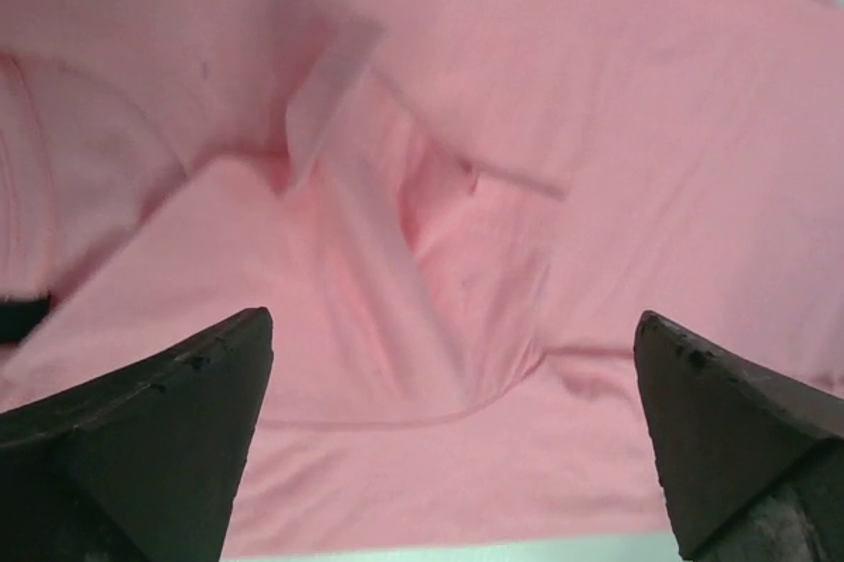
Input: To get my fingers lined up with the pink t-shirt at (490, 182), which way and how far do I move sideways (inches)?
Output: 0.6 inches right
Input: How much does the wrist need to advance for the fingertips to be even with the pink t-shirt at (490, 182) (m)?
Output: 0.099 meters
